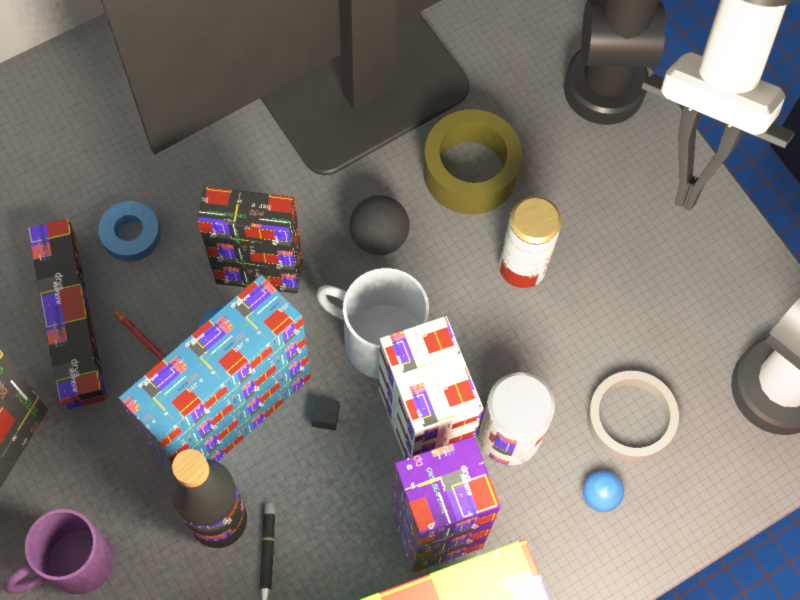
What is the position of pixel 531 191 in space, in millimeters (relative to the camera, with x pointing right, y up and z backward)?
(151, 124, -1504)

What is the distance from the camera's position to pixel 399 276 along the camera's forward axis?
4.464 ft

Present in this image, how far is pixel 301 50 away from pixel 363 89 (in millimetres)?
119

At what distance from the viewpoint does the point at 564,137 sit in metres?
1.529

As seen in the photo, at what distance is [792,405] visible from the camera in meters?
1.377

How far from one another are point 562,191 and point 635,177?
0.286 feet

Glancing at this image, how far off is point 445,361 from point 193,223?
388mm

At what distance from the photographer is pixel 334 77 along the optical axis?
1540 mm

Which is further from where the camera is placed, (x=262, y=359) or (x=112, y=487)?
(x=112, y=487)

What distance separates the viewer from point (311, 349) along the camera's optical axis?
1.430 m

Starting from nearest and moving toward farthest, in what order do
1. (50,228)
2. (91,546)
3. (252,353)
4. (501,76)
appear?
(252,353)
(91,546)
(50,228)
(501,76)

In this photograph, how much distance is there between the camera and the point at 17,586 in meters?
1.290

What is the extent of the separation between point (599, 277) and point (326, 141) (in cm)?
34.8

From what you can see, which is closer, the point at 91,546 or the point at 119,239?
the point at 91,546

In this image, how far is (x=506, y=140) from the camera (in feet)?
4.831

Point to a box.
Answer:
(222, 377)

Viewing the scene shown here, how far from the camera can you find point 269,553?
133.8 centimetres

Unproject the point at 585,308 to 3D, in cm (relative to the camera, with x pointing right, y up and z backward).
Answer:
(20.6, -0.9, -145.4)
